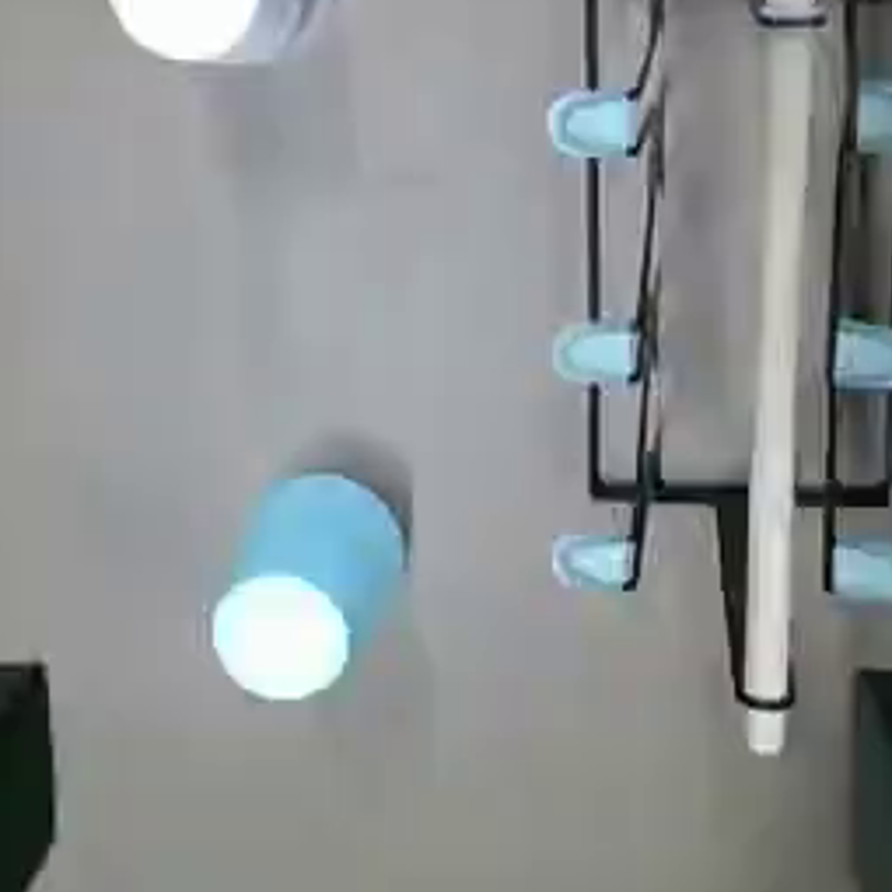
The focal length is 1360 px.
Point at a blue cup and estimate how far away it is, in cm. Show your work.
Location: (327, 557)
Endpoints: (264, 697), (355, 485)
Size in the image = sqrt((355 - 264)**2 + (697 - 485)**2) = 231 px
True size ~ 9.7 cm
Distance = focal length * true size / size in the image = 1360 * 9.7 / 231 = 57.1 cm
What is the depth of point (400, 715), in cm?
64.2
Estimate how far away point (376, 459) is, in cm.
61.4
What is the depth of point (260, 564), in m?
0.554
